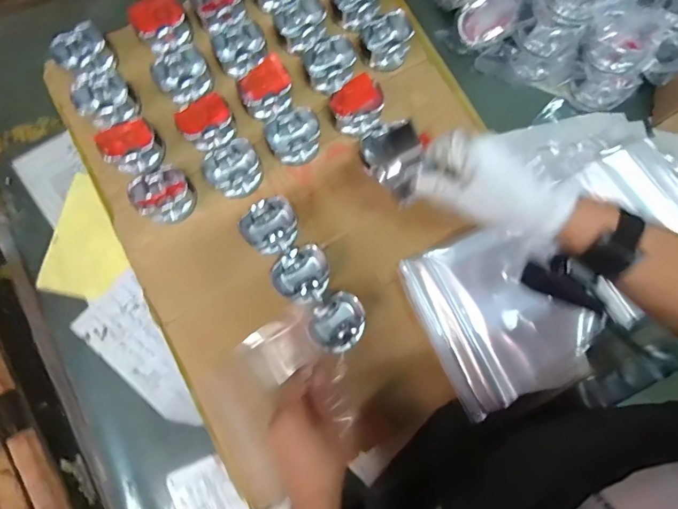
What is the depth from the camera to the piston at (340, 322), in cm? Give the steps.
Edge pixels: (337, 291), (337, 354)
Real size across the view ≈ 7.6 cm
Apparent size = 354 - 291 = 63 px
Focal length ≈ 410 px
Distance = focal length · real size / apparent size = 410 · 7.6 / 63 = 49.5 cm
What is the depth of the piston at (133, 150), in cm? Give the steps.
Edge pixels: (103, 158), (160, 137)
Real size across the view ≈ 7.9 cm
Apparent size = √((160 - 103)² + (158 - 137)²) = 61 px
Distance = focal length · real size / apparent size = 410 · 7.9 / 61 = 53.1 cm
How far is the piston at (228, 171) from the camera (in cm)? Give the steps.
Edge pixels: (207, 182), (258, 155)
Real size across the view ≈ 7.5 cm
Apparent size = √((258 - 207)² + (182 - 155)²) = 58 px
Distance = focal length · real size / apparent size = 410 · 7.5 / 58 = 53.0 cm
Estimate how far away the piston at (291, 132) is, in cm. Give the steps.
Edge pixels: (297, 107), (297, 166)
Real size across the view ≈ 7.7 cm
Apparent size = 166 - 107 = 59 px
Distance = focal length · real size / apparent size = 410 · 7.7 / 59 = 53.5 cm
